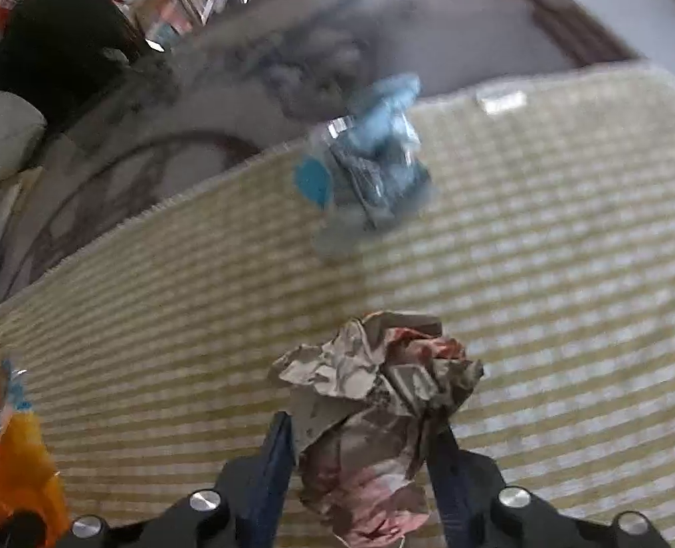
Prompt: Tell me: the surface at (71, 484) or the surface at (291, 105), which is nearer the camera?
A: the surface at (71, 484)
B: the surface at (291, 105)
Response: A

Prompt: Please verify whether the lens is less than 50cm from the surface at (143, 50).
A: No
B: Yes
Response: A

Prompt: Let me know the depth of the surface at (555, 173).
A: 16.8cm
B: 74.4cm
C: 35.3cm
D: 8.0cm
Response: A

